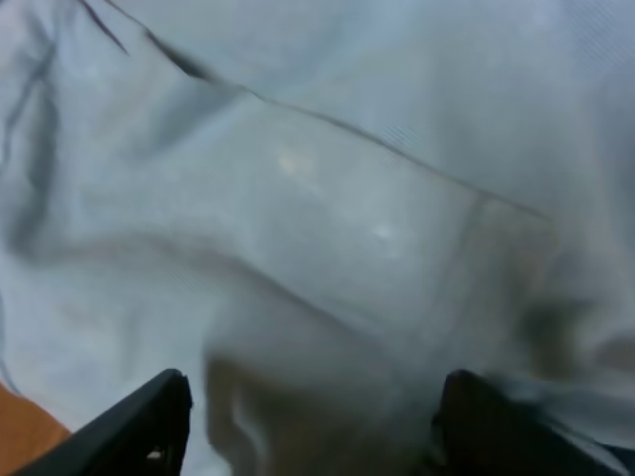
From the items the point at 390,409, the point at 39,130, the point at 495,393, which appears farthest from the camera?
the point at 39,130

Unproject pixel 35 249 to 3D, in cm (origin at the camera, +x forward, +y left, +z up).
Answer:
(12.7, 8.4, -0.3)

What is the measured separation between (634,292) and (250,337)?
0.09 metres

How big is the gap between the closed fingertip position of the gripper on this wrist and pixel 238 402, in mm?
28

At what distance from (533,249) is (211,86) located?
0.09 metres

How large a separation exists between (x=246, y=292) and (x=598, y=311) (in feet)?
0.26

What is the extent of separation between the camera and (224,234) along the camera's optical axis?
4.26 inches

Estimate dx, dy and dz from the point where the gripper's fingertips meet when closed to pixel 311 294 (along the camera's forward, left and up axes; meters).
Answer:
(0.008, 0.001, 0.021)

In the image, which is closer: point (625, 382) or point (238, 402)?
point (625, 382)

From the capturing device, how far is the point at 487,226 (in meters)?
0.09

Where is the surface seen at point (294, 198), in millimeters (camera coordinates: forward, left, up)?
(102, 5, 9)

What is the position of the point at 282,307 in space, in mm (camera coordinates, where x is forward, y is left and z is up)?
(107, 9, -17)

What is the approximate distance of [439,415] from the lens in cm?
10.3

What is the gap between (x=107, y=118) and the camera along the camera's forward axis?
12.2 cm

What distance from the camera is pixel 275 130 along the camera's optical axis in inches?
4.25

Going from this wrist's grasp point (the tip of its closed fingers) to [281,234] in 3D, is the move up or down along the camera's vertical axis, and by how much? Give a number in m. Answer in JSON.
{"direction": "up", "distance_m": 0.035}

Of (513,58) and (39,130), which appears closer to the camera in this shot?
(513,58)

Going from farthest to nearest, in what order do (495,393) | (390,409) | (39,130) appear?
(39,130)
(390,409)
(495,393)

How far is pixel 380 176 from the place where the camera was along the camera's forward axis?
3.80 inches

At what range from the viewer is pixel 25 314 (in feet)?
0.44

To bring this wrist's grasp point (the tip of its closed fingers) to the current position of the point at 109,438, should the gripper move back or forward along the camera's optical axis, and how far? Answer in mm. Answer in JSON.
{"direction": "back", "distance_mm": 32}

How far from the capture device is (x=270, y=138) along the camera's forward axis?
0.354ft

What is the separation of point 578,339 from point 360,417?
52 mm

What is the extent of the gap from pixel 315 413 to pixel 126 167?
0.08 metres

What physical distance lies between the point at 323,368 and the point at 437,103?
0.225ft

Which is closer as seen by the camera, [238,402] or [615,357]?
[615,357]

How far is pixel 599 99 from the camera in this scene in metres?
0.09
